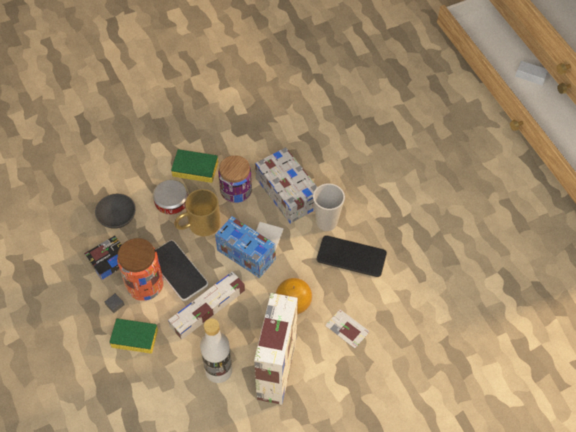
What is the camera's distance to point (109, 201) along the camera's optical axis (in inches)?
83.03

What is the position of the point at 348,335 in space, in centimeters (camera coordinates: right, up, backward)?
(13.5, -27.0, -194.1)

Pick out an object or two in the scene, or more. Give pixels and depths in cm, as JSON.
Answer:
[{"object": "jar", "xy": [235, 178], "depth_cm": 204.5}, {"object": "cup", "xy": [327, 200], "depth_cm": 207.1}]

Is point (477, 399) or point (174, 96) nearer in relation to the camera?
point (477, 399)

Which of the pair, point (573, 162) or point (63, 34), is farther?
point (63, 34)

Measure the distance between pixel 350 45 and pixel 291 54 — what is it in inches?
6.64

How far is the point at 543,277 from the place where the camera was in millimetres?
2024

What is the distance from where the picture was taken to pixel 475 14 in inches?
92.14

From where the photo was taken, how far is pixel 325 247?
2055mm

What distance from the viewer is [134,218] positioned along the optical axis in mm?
2104

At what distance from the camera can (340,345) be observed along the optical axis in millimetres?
1930

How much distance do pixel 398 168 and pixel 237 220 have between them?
0.46 metres

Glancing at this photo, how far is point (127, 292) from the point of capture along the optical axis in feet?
6.52

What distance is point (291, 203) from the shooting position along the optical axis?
6.723ft

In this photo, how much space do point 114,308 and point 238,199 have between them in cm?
40.1

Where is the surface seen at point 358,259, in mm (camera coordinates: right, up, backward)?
(168, -103, -2038)

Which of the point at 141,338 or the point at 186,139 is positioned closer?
the point at 141,338

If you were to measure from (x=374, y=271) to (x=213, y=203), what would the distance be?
41.7cm
